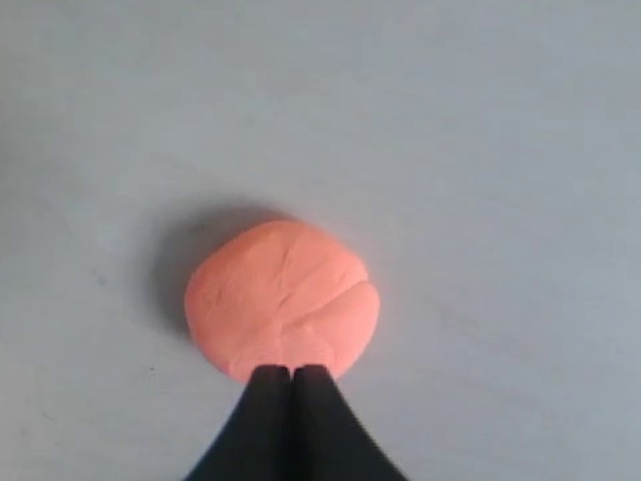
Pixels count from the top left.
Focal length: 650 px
How far forward must the end effector still travel before its fingertips come level with the clay at pixel (285, 297)? Reply in plain English.
5.3 cm or so.
Sideways adjustment for the clay at pixel (285, 297)? Reply in plain English.
I'd say 0.1 cm left.
